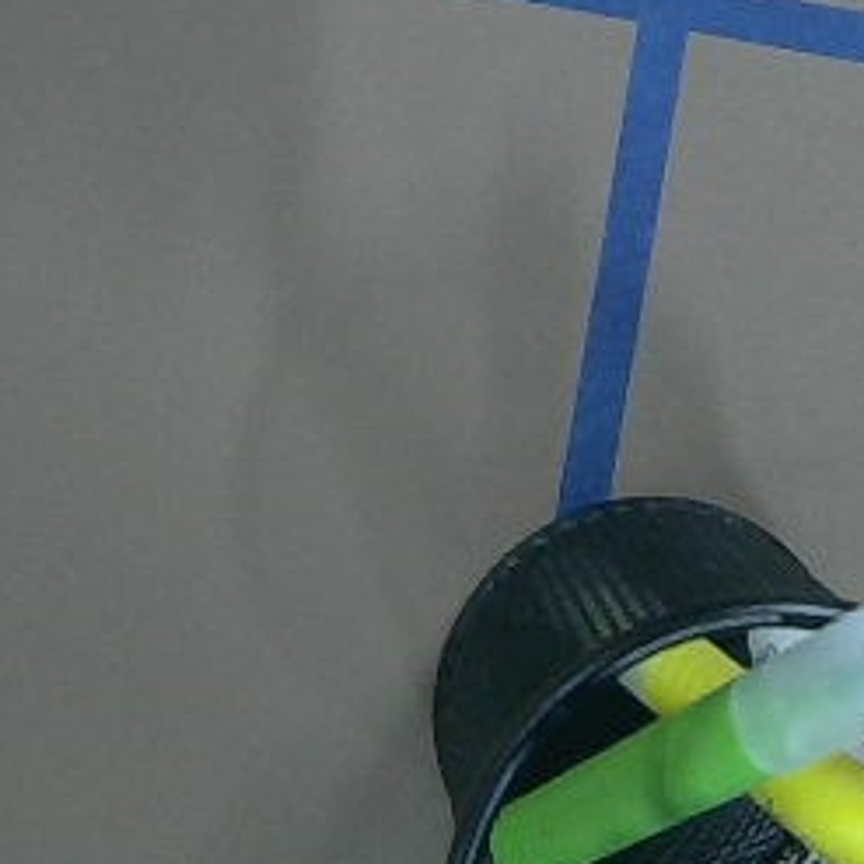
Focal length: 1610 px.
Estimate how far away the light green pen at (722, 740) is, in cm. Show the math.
True size ~ 1.4 cm
Opposite edges: (702, 700), (747, 791)
Apparent size = sqrt((747 - 702)**2 + (791 - 700)**2) = 102 px
Distance = focal length * true size / apparent size = 1610 * 1.4 / 102 = 22.1 cm
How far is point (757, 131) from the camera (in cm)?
31.9
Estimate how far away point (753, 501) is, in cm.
32.1
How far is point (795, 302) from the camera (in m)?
0.321
